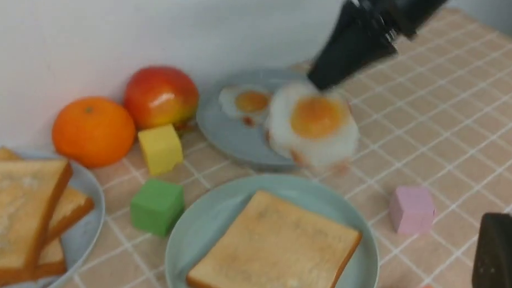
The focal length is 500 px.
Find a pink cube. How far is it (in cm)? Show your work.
Location: (412, 210)
Opposite edges: (412, 186), (412, 233)
Apparent size = 233 - 186 = 47 px
Physical size ≈ 4.7 cm
Distance from the camera = focal length · physical size / apparent size = 500 · 4.7 / 47 = 50.0 cm
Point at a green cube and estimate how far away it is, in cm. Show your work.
Location: (158, 199)
Opposite edges: (148, 232), (165, 181)
Apparent size = √((165 - 148)² + (232 - 181)²) = 54 px
Physical size ≈ 4.9 cm
Distance from the camera = focal length · physical size / apparent size = 500 · 4.9 / 54 = 45.4 cm
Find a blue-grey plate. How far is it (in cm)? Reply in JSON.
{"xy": [237, 139], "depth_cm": 57.9}
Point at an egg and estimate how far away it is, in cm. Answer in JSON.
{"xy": [244, 99], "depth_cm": 64.2}
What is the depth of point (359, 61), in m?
0.416
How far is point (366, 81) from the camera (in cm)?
75.4
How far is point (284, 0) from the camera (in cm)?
66.1
